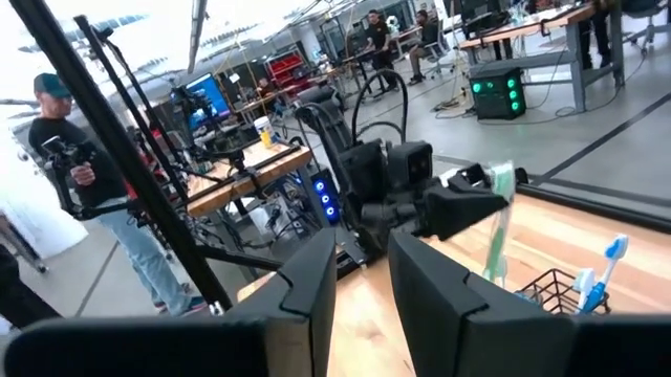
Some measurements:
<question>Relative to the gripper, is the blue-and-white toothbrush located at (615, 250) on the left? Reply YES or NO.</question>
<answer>NO.</answer>
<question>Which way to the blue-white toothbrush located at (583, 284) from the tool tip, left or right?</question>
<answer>Should be right.</answer>
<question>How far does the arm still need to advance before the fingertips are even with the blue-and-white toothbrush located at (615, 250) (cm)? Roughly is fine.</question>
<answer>Approx. 24 cm.</answer>
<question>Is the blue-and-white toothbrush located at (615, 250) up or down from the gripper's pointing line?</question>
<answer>The gripper should go down.</answer>
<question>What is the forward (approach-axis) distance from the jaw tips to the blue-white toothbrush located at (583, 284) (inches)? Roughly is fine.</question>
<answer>Estimated 10 in.</answer>
